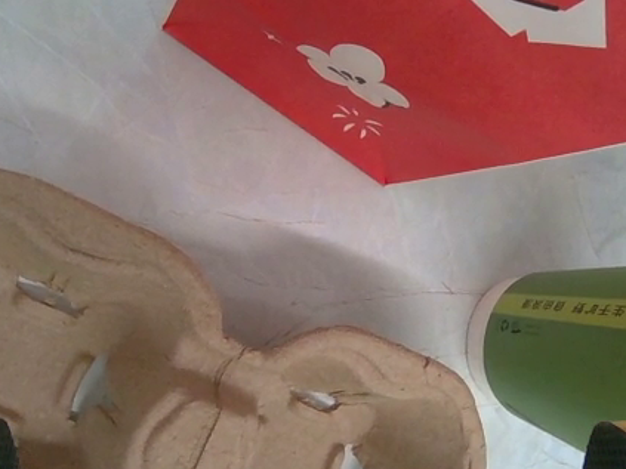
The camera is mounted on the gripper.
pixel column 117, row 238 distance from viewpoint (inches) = 6.0
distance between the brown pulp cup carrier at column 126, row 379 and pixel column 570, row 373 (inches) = 5.9
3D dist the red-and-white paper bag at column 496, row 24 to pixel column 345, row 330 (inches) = 3.9
